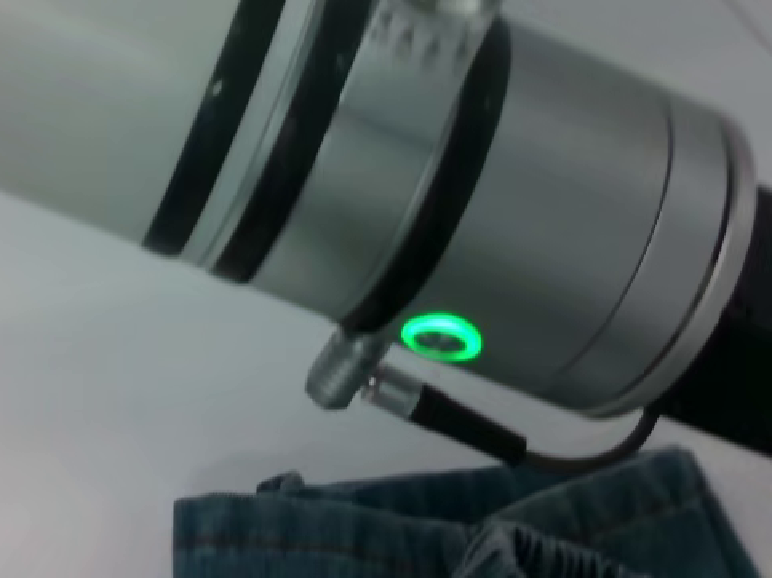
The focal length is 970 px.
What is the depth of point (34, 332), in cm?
37.7
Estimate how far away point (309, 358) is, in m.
0.372
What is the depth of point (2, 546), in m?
0.318
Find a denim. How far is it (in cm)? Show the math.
Pixel: (646, 514)
Edges: (175, 514), (723, 514)
Size in pixels = 723 − 175 = 548 px
Physical size ≈ 18.2 cm
Depth = focal length × physical size ÷ size in pixels = 970 × 18.2 ÷ 548 = 32.2 cm
